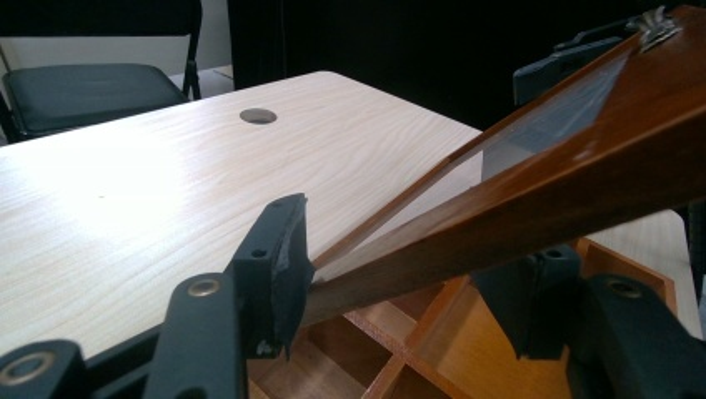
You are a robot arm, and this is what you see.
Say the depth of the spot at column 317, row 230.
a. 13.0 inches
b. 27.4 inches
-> a
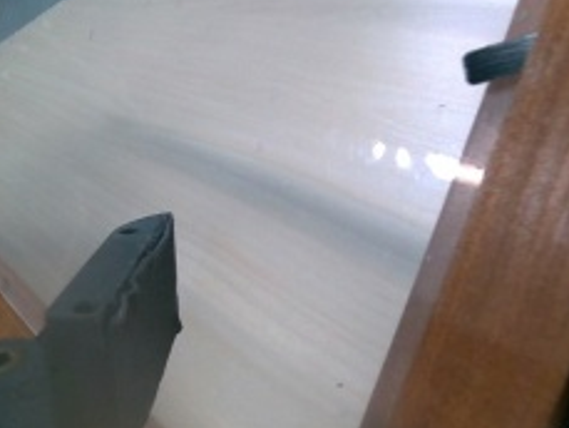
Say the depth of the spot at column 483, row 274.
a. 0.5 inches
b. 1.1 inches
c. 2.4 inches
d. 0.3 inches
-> c
